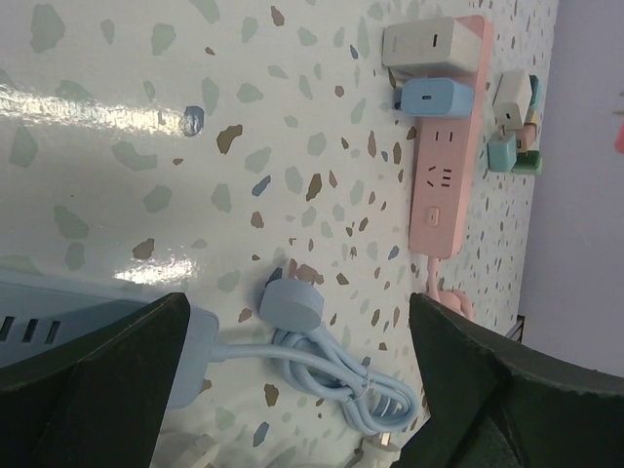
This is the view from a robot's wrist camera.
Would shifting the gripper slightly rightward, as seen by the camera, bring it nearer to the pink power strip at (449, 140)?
Yes.
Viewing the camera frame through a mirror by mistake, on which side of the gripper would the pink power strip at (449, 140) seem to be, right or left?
Left.
